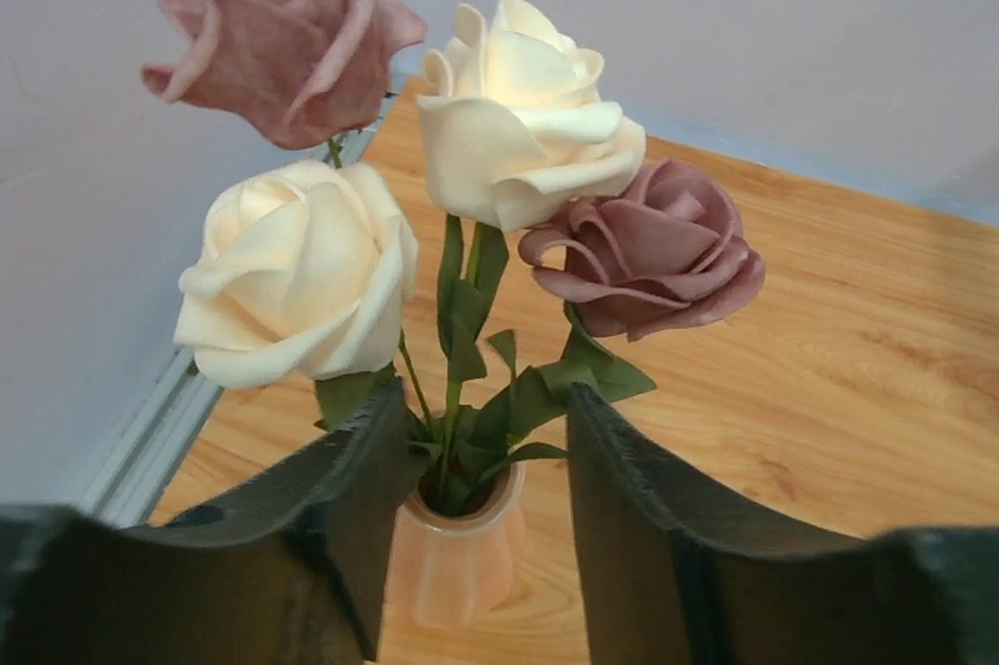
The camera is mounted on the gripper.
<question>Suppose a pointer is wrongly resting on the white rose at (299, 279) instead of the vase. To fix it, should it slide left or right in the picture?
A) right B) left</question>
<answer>A</answer>
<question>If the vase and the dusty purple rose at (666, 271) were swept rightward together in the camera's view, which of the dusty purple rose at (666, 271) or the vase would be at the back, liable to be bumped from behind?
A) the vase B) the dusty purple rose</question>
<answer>A</answer>
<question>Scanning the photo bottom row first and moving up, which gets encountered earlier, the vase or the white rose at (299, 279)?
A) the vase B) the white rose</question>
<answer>A</answer>
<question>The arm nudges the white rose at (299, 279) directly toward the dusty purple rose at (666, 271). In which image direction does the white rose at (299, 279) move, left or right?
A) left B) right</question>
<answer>B</answer>
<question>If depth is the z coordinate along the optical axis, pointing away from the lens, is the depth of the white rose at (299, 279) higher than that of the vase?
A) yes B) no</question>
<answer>B</answer>
